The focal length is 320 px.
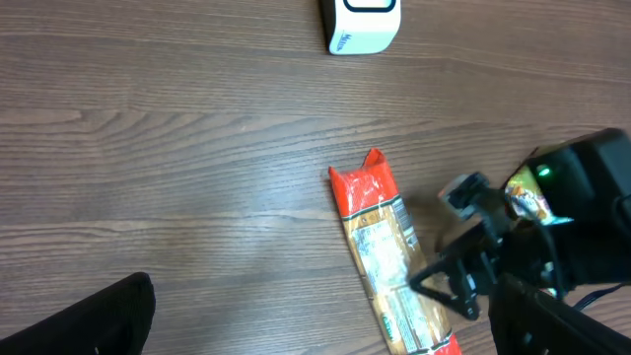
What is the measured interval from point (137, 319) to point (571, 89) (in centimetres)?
70.5

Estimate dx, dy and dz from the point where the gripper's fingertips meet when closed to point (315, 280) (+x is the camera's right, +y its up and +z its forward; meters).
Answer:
(0.000, -0.091, 0.294)

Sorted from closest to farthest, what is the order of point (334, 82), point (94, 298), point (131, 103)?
point (94, 298)
point (131, 103)
point (334, 82)

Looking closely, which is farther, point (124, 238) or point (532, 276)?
point (124, 238)

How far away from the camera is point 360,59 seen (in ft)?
1.485

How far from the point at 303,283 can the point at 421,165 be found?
22.9 cm

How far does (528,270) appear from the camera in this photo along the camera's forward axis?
0.961ft

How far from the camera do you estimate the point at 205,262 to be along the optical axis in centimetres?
36.1

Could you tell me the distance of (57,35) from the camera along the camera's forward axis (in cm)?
35.8

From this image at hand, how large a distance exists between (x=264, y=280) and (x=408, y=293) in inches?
7.01

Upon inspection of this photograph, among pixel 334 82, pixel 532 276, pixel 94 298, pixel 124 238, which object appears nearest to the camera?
pixel 94 298

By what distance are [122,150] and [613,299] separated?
733 millimetres

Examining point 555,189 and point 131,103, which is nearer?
point 555,189

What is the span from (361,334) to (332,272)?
84mm

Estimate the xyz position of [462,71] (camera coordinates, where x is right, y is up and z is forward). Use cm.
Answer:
(22.8, 16.7, 49.7)

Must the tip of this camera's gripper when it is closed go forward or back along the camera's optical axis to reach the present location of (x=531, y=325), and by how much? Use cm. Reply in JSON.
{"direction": "back", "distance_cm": 2.1}

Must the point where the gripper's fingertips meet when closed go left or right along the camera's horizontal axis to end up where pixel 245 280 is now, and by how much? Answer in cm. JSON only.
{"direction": "left", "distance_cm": 8.1}

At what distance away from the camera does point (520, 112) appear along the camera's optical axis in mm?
514

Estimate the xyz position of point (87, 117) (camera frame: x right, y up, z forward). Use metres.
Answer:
(-0.255, 0.067, 0.352)

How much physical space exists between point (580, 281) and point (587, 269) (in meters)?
0.016

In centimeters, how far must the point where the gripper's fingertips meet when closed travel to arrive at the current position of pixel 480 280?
27.5

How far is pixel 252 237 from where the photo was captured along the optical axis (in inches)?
14.88

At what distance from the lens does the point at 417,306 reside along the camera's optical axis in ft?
1.304

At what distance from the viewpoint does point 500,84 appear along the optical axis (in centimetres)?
51.2

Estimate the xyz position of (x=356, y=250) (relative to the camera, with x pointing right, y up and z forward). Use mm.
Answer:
(49, -90, 397)

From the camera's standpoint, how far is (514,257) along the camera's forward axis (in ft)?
0.995
